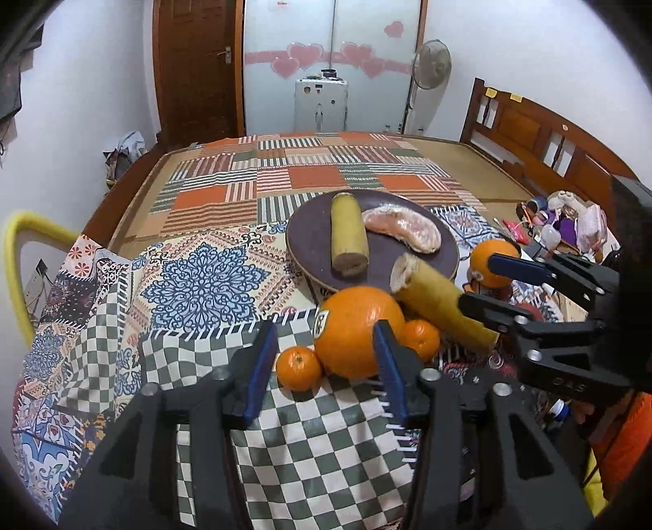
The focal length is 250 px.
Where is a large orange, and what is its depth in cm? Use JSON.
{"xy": [345, 321], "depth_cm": 15.5}
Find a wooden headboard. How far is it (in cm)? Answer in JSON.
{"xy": [496, 116], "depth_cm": 109.7}
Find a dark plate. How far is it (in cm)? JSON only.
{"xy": [309, 227], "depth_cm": 28.6}
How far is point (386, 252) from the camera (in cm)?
27.4
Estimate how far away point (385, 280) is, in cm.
24.3
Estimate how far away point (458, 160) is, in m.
1.142
